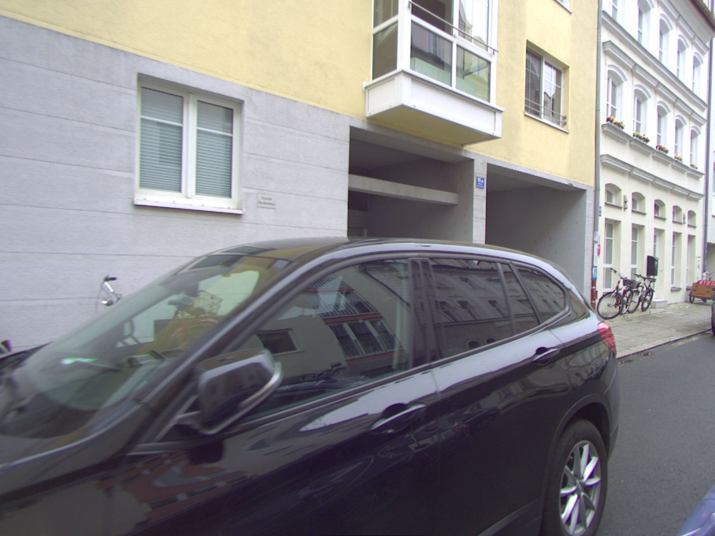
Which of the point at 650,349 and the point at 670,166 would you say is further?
the point at 670,166

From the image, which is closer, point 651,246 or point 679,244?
point 651,246

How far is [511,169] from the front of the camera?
902 centimetres

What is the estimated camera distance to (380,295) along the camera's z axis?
134 inches

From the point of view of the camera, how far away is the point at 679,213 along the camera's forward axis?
1586cm

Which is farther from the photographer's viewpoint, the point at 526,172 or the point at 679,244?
the point at 679,244

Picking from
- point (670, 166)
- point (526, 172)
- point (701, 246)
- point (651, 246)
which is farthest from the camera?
point (701, 246)

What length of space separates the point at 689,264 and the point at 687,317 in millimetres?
5860

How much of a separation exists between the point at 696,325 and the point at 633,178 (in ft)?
14.4

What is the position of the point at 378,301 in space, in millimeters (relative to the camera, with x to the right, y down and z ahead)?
(182, 249, 3382)

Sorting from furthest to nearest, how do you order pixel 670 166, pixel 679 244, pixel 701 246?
1. pixel 701 246
2. pixel 679 244
3. pixel 670 166

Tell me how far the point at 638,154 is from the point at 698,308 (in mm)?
5242

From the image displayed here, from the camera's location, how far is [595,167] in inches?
426

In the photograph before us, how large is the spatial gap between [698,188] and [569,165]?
1040 centimetres

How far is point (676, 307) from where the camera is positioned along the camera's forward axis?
13658 mm

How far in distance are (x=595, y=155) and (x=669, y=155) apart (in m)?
5.56

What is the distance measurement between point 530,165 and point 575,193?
9.10ft

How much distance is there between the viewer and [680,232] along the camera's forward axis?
15862mm

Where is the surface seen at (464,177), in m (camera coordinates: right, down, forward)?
(2.04, -1.61, 8.13)

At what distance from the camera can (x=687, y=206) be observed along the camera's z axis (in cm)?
1583

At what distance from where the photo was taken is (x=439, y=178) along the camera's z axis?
8675mm

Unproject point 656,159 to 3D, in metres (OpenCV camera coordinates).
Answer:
(9.63, -3.33, 13.72)

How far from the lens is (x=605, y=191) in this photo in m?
11.4
